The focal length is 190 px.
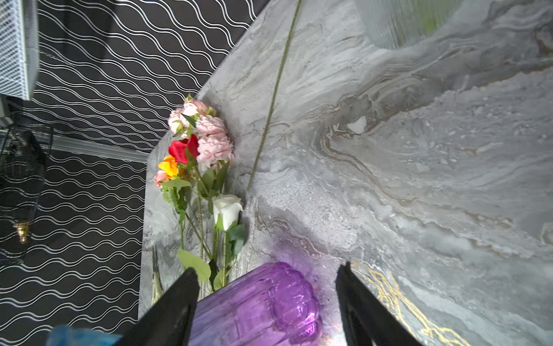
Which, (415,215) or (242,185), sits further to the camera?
(242,185)

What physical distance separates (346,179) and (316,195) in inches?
1.68

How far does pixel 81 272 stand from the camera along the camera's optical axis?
629mm

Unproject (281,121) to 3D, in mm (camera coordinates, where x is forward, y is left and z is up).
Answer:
(311, -24, 70)

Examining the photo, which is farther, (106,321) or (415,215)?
(106,321)

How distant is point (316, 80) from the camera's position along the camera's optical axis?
10.85 inches

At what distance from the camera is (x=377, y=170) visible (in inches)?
8.03

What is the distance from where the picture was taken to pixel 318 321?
0.717ft

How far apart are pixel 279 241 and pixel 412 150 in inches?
7.59

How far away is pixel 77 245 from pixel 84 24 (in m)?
0.625

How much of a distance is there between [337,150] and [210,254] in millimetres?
314

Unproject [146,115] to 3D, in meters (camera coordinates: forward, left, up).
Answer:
(0.672, 0.416, 0.171)

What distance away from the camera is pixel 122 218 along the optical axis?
754 mm

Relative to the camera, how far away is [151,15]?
413mm

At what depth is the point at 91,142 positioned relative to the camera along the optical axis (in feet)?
2.451

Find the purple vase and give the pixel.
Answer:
(262, 306)

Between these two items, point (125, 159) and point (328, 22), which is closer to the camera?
point (328, 22)

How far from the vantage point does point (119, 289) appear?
0.677m
